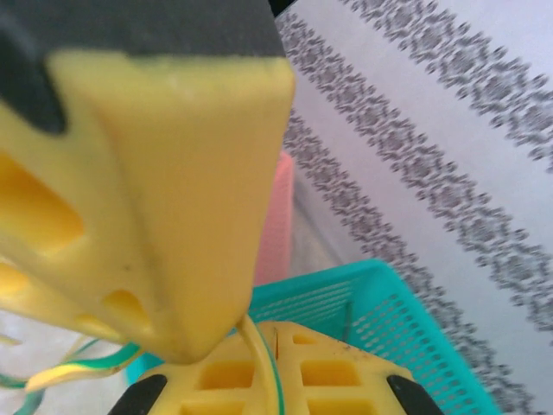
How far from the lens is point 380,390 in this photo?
2.34 inches

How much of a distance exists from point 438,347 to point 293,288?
0.656 ft

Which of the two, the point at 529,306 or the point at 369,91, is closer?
the point at 529,306

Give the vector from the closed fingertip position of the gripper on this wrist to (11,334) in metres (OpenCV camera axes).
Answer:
(-0.234, 0.073, 0.203)

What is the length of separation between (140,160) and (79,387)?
13.73 inches

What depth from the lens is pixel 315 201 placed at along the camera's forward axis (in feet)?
2.128

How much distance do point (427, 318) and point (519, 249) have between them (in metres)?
0.142

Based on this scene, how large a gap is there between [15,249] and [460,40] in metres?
0.544

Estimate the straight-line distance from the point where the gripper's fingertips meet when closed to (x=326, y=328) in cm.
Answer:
39.2

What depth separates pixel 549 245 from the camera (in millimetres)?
392

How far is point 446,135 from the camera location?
0.467m

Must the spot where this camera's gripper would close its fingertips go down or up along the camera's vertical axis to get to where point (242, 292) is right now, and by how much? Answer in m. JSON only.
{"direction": "up", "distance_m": 0.024}

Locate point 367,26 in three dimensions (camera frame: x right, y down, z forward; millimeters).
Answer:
(146, -298, 543)

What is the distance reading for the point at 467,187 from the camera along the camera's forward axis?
45.3 centimetres

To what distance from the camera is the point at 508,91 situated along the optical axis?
0.411 meters

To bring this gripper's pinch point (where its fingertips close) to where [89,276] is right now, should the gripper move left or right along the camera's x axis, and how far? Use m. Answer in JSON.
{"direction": "left", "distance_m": 0.019}

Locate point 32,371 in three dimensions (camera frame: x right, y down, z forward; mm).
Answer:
(-208, 136, 286)

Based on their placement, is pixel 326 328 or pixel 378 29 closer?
pixel 326 328

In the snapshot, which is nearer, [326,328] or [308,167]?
[326,328]

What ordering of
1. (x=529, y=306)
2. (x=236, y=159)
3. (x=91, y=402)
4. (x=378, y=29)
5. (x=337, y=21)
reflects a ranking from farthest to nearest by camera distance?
1. (x=337, y=21)
2. (x=378, y=29)
3. (x=529, y=306)
4. (x=91, y=402)
5. (x=236, y=159)

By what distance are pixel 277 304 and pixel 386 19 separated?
0.457 m

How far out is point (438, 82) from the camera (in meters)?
0.470

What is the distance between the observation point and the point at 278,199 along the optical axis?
54.3cm

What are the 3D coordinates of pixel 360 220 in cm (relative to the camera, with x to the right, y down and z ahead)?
(14.3, 1.6, 57.9)

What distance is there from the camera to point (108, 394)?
0.985 feet

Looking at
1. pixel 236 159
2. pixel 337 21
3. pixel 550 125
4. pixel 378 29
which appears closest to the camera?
pixel 236 159
